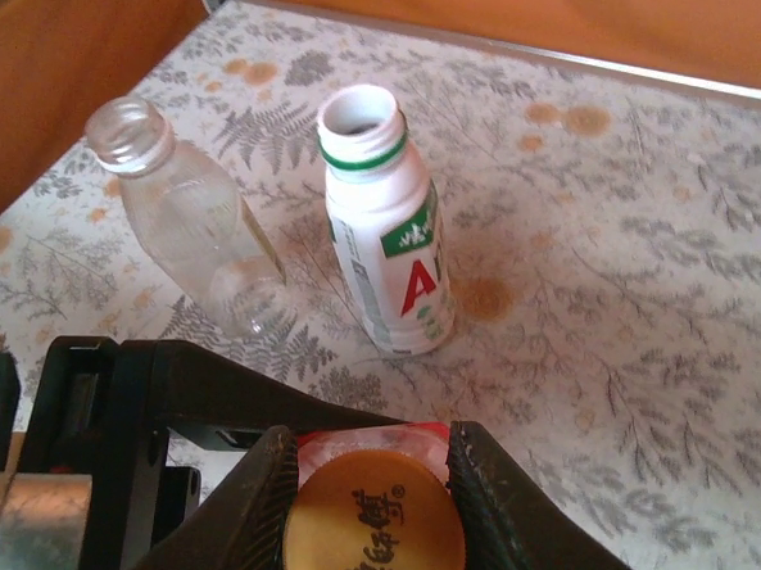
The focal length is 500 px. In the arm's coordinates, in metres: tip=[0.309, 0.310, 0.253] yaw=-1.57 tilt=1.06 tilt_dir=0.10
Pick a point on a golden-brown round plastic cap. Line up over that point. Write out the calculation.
Golden-brown round plastic cap: pixel (374, 529)
Spot straight below the gripper: (371, 449)
Gap right in the picture: about 0.002 m
Gap up in the picture: about -0.015 m
Picture right, in the arm's axes = (cos(yaw), sin(yaw)) = (cos(-1.57), sin(-1.57)) = (0.001, -1.000)
Picture up, in the arm's axes = (-sin(yaw), cos(yaw)) = (1.000, 0.001)
Move = gap right * picture right + gap up * picture up = 0.002 * (0.001, -1.000) + (-0.015) * (1.000, 0.001) = (-0.015, -0.002) m
Goal = tip + move = (0.309, 0.310) + (-0.015, -0.002) = (0.294, 0.308) m
Length of the move = sqrt((-0.015)^2 + (-0.002)^2) = 0.015 m
Lined up already (within 0.02 m)? 0.015 < 0.02, so yes
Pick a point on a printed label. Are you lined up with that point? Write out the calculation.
Printed label: pixel (393, 245)
Spot straight below the gripper: (371, 449)
Gap right in the picture: about -0.004 m
Gap up in the picture: about 0.127 m
Picture right, in the arm's axes = (cos(yaw), sin(yaw)) = (cos(-1.57), sin(-1.57)) = (0.001, -1.000)
Picture up, in the arm's axes = (-sin(yaw), cos(yaw)) = (1.000, 0.001)
Move = gap right * picture right + gap up * picture up = -0.004 * (0.001, -1.000) + 0.127 * (1.000, 0.001) = (0.127, 0.004) m
Goal = tip + move = (0.309, 0.310) + (0.127, 0.004) = (0.436, 0.314) m
Length of the move = sqrt(0.127^2 + 0.004^2) = 0.127 m
Lined up (within 0.02 m)? 0.127 >= 0.02, so no
